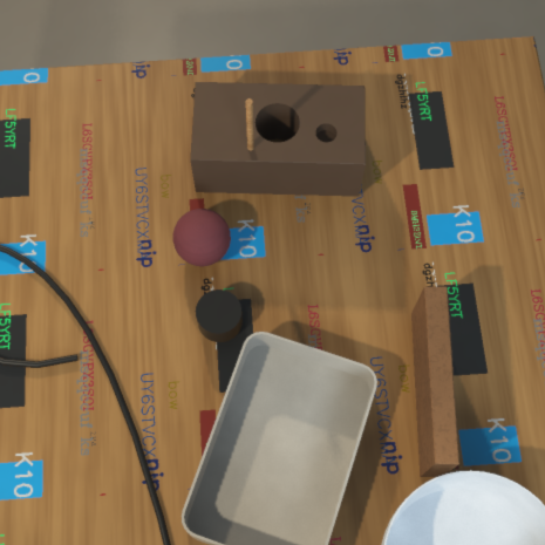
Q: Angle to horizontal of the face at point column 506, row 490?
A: 86 degrees
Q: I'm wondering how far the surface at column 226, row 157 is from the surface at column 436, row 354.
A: 206 mm
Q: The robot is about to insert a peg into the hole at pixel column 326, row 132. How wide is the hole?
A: 16 mm
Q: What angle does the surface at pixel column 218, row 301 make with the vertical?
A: 90 degrees
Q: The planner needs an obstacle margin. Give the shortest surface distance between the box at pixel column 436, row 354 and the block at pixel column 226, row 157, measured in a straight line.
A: 102 mm
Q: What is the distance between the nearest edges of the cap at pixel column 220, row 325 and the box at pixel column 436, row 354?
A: 125 mm
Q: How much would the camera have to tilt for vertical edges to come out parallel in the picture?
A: 69 degrees
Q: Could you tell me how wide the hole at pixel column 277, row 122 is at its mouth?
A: 33 mm
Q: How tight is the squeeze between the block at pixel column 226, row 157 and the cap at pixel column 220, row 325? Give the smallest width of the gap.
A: 88 mm
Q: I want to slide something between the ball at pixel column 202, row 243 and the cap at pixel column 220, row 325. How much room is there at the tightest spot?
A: 22 mm
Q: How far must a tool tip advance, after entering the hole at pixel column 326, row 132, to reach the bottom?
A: 10 mm
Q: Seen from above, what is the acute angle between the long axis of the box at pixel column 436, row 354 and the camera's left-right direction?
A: 90 degrees
